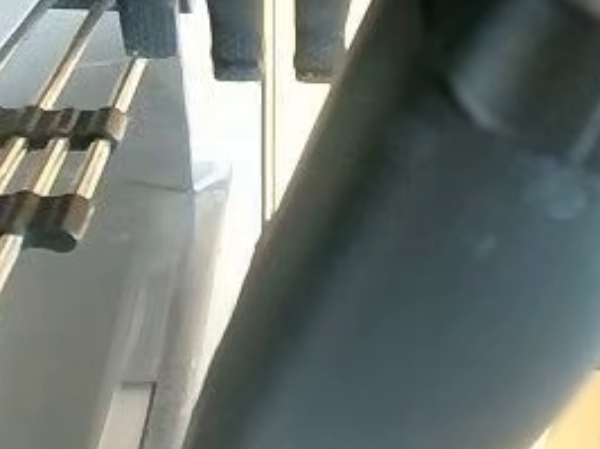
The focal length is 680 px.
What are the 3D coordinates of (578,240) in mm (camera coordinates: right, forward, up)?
(20, 50, -1)

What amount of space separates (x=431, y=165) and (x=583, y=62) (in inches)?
0.48

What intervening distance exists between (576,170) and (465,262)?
0.035ft

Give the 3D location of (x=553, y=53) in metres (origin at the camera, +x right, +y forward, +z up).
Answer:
(0.017, 0.044, 0.011)

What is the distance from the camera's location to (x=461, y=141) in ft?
0.15

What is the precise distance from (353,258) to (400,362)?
1.0 cm

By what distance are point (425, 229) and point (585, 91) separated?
0.049 ft

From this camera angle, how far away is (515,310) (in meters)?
0.05

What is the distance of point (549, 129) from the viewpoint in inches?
1.81

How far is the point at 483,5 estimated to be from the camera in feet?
0.14

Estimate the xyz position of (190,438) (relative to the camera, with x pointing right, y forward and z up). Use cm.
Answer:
(-1.1, 7.3, -2.1)

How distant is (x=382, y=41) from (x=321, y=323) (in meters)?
0.02

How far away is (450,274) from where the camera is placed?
53mm

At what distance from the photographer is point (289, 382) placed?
60 millimetres

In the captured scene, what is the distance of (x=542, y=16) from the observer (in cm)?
4.3

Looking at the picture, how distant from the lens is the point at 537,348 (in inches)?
2.22

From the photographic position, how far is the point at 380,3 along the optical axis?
0.05 meters
